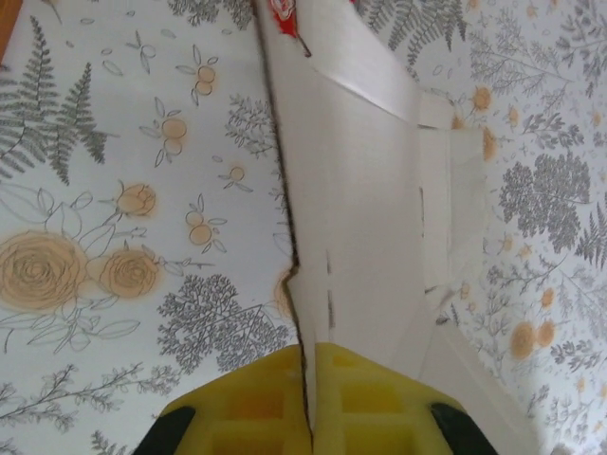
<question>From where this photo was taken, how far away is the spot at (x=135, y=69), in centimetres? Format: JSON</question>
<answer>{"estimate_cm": 19}</answer>
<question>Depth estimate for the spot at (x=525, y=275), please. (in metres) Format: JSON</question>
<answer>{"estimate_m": 0.36}</answer>
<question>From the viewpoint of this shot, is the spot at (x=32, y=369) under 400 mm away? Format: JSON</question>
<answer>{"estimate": true}</answer>
